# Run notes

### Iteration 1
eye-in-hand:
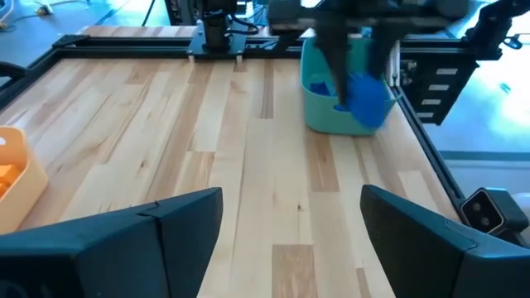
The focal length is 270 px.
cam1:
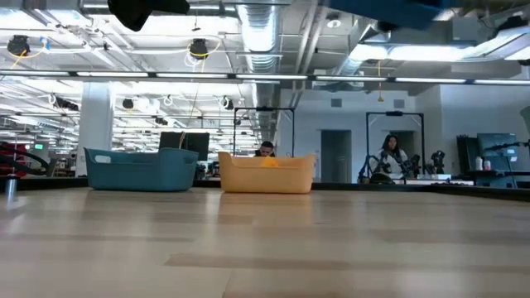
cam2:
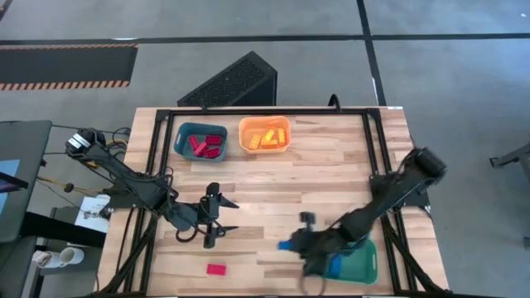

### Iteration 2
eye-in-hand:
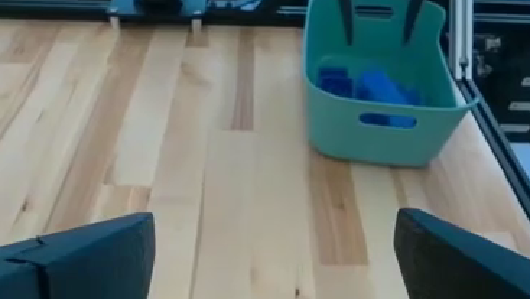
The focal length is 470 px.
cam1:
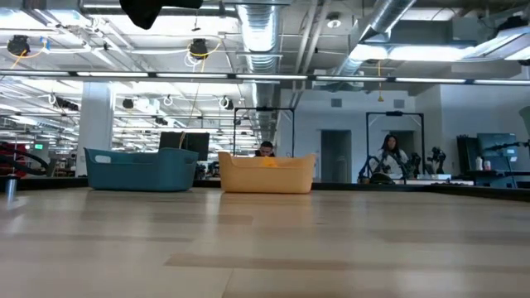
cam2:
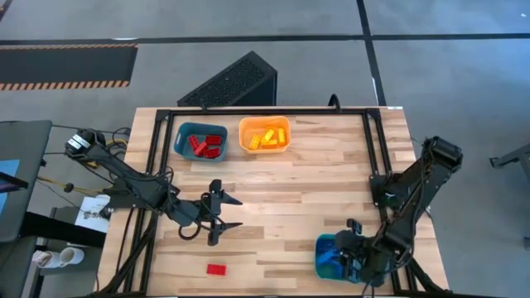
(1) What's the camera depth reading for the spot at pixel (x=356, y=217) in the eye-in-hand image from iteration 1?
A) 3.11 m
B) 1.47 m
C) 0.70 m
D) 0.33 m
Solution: D
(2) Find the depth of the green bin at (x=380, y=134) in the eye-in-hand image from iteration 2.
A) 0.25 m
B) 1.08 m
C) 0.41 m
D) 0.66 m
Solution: C
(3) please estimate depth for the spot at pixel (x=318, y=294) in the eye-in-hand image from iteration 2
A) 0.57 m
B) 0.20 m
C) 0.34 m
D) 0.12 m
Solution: C
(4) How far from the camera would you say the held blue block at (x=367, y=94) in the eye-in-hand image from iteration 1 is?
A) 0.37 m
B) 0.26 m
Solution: B
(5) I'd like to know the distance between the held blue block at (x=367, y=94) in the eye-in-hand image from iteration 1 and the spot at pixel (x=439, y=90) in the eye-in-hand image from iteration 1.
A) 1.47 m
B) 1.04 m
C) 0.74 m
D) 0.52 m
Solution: D
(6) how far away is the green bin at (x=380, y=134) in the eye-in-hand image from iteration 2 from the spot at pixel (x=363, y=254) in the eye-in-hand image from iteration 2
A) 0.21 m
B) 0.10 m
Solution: B
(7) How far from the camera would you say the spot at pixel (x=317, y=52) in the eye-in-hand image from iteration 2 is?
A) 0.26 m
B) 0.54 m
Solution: B
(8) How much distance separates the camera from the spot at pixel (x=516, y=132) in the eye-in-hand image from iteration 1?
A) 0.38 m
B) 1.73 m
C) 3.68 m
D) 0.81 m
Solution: B
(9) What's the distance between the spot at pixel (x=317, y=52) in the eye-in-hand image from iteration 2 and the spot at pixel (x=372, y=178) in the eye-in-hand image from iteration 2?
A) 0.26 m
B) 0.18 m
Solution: B
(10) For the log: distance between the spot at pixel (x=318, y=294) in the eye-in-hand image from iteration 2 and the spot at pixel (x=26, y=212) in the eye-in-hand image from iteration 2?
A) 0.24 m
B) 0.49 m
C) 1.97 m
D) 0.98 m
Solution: A
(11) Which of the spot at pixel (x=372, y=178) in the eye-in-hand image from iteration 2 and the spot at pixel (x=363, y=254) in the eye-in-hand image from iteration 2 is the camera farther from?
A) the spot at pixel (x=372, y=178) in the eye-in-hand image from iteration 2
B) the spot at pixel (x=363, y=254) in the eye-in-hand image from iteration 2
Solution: A
